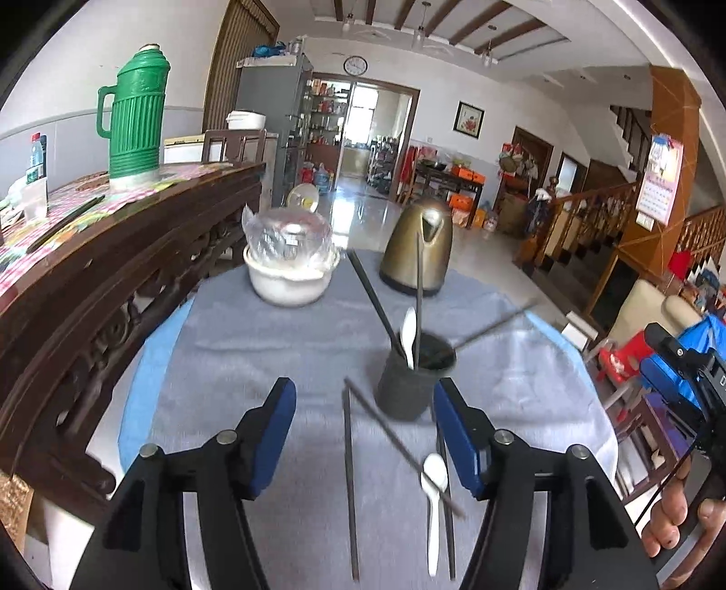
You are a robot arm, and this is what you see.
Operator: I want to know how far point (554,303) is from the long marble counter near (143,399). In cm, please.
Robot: not in frame
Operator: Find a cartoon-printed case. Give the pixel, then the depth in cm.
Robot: not in view
Operator: Please tell me the depth of the tabletop near (254,344) as seen from the camera. In cm, please.
Robot: 39.3 cm
Operator: Hey, which is nearer the camera, point (294,155) or point (435,133)?
Robot: point (294,155)
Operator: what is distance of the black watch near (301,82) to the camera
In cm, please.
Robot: can't see any black watch
